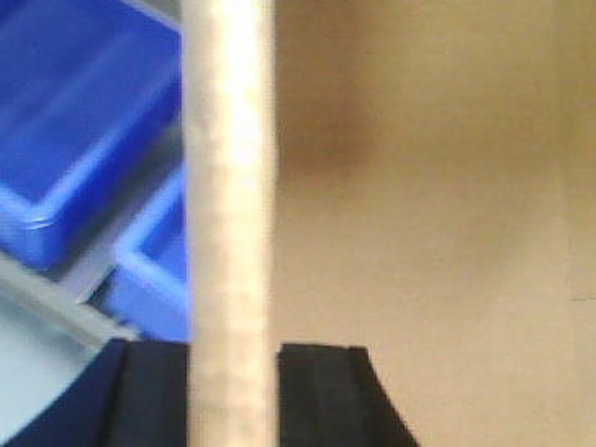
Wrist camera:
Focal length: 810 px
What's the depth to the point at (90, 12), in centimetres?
Roughly 107.7 cm from the viewpoint.

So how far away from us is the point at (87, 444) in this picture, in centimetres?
The depth is 8.4 cm.

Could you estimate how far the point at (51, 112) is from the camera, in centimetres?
Estimated at 96.7 cm.

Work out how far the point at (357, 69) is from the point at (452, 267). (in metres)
Around 0.083 m, point to point.

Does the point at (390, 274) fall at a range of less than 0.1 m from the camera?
No.

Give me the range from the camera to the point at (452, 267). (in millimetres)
Its depth is about 314 mm.

